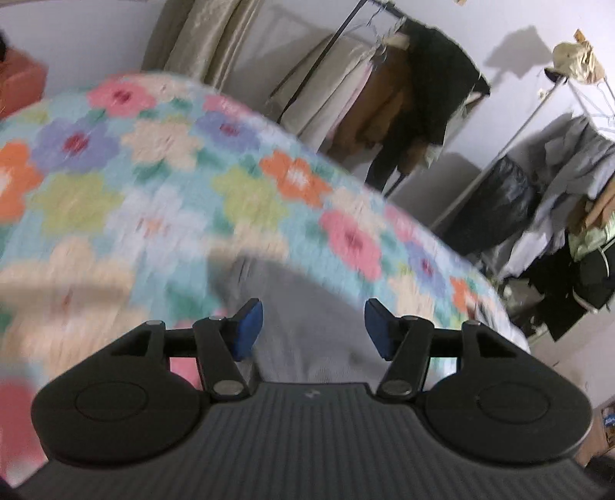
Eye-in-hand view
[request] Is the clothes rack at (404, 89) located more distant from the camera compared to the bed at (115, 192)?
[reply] Yep.
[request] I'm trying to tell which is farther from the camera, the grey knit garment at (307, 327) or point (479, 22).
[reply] Point (479, 22).
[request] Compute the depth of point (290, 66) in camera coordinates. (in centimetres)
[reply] Approximately 115.1 cm.
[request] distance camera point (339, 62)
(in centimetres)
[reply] Approximately 81.8 cm.
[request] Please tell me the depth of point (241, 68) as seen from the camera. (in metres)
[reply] Approximately 1.172 m.
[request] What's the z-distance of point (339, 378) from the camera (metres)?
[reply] Approximately 0.320 m.
